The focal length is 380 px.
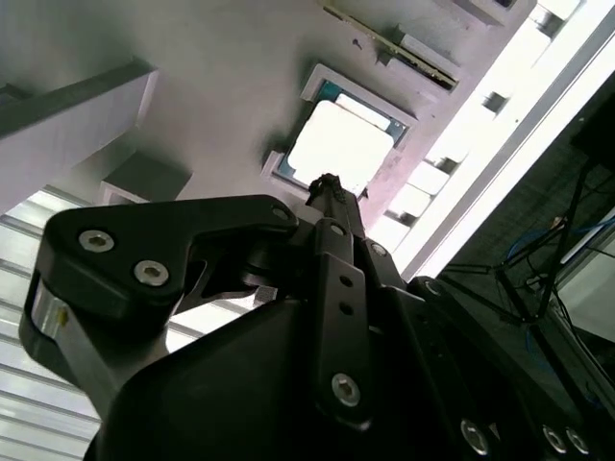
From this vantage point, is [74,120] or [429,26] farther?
[429,26]

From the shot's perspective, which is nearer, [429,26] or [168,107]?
[429,26]

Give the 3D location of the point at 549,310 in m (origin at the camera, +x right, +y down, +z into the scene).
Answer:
(0.622, 0.214, 0.965)

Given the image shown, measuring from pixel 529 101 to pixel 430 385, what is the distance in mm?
178

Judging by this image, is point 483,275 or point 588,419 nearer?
point 588,419

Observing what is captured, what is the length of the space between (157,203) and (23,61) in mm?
159

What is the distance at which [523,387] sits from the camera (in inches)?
3.59

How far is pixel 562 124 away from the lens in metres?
0.199

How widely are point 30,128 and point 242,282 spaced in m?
0.077

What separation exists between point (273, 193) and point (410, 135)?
0.083 m

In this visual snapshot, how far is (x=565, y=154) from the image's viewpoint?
106.4 centimetres

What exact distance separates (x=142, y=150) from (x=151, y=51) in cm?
5.3

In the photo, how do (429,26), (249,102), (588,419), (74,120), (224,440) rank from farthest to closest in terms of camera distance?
(588,419)
(249,102)
(429,26)
(74,120)
(224,440)

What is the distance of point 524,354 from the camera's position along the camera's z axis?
1.450 meters

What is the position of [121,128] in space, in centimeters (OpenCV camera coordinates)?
(-8.9, -4.8, 18.1)

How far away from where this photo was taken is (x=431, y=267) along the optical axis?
251 mm

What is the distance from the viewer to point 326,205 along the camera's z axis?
0.153 m

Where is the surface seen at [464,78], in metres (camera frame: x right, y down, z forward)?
(0.077, -0.072, 0.183)

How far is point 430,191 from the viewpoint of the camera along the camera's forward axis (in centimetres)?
22.4

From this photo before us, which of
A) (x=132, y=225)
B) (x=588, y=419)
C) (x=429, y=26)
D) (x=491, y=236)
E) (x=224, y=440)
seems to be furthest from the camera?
(x=491, y=236)

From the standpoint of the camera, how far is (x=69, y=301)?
2.86 inches

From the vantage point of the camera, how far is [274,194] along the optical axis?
22.3 cm

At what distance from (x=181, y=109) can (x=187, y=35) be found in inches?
1.44
